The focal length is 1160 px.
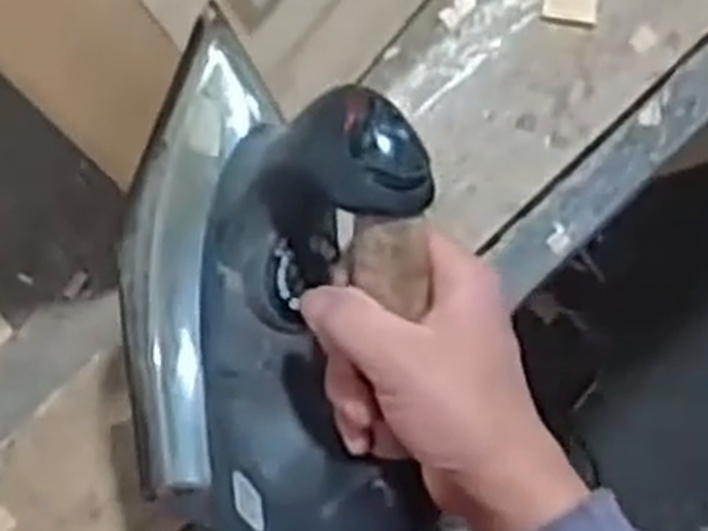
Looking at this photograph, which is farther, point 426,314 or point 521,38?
point 521,38

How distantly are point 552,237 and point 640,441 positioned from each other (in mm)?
938

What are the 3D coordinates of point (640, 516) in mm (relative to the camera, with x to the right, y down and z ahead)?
(379, 331, 1513)

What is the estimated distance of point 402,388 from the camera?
43.6cm

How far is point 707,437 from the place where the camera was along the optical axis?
1537mm

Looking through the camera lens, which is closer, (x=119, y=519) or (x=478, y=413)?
(x=478, y=413)

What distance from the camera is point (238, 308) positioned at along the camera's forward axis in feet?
1.633

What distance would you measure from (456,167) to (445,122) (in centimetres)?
2.7

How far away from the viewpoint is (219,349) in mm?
503

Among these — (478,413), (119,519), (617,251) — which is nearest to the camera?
(478,413)

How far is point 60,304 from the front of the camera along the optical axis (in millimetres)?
659

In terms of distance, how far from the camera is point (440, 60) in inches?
26.14

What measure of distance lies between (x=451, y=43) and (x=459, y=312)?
0.843 ft

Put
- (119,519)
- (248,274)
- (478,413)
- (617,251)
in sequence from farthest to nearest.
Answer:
1. (617,251)
2. (119,519)
3. (248,274)
4. (478,413)

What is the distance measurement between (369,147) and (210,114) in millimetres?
100

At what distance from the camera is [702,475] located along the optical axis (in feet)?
5.011

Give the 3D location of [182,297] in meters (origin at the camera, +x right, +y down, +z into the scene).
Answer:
(-0.076, 0.014, 0.514)

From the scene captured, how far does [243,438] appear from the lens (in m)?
0.509

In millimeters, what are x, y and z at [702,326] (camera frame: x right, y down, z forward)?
(467, 83, 1549)

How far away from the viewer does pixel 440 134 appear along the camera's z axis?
2.166 feet

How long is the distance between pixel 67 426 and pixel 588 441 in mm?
1006

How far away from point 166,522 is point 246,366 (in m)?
0.160
